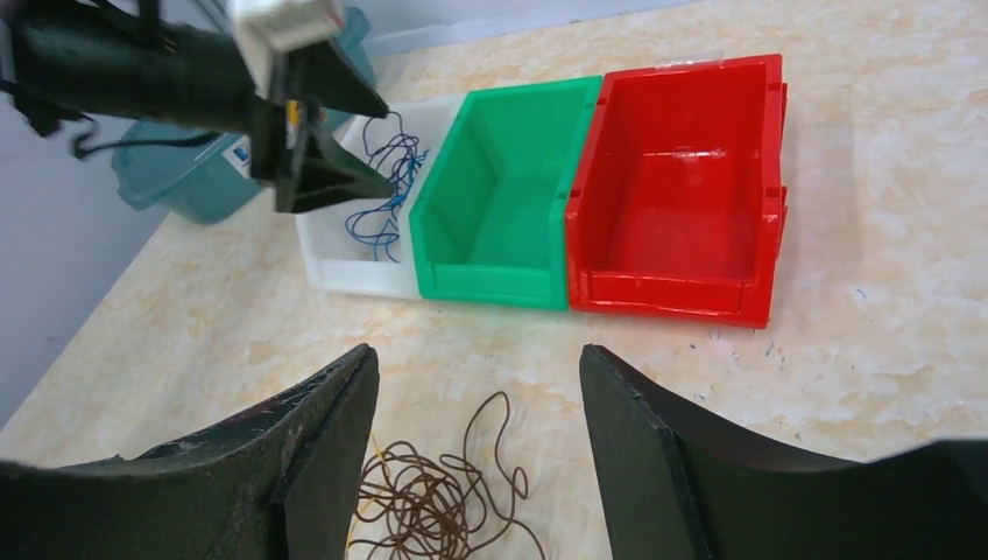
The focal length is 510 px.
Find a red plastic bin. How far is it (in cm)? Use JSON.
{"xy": [677, 195], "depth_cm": 39.4}
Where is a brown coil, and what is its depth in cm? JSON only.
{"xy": [416, 496], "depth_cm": 33.7}
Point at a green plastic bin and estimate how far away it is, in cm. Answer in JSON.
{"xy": [485, 218], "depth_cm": 45.3}
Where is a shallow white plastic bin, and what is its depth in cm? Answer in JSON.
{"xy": [344, 271], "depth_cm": 42.9}
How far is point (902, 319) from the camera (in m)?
0.288
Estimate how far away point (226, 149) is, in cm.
57.3
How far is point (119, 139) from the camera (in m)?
0.687
